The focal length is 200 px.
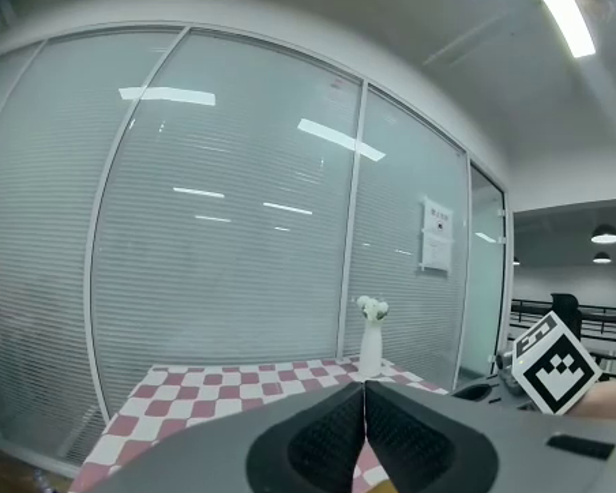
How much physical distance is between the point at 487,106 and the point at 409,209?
218.3 centimetres

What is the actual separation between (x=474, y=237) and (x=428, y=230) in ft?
2.341

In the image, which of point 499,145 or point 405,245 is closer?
point 405,245

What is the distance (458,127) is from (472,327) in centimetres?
186.8

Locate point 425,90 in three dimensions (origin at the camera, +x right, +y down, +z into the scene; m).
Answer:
(0.897, -1.368, 1.360)

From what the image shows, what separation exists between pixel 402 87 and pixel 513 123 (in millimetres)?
1981

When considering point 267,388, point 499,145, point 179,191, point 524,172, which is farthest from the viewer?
point 499,145

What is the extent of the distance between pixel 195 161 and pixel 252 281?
1.792ft

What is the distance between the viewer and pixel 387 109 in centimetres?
118.9

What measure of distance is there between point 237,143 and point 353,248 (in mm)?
713

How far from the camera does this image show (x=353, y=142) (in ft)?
3.490

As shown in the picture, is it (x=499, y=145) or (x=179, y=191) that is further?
(x=499, y=145)

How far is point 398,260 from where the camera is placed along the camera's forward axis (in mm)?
1073

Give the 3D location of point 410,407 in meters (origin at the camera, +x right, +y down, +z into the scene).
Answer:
(0.038, 0.064, 0.059)

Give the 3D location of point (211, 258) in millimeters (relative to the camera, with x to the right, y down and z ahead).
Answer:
(-376, 39, 803)

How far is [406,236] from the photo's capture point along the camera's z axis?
3.640 feet

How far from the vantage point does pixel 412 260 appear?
1.105m

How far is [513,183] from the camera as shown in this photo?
172.3cm

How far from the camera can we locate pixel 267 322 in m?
0.831

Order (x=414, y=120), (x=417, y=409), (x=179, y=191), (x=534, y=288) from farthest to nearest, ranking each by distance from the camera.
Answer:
(x=534, y=288) > (x=414, y=120) > (x=179, y=191) > (x=417, y=409)

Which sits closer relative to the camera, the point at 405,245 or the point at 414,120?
the point at 405,245

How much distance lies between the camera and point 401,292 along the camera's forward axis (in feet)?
3.469

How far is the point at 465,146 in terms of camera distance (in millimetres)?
1414
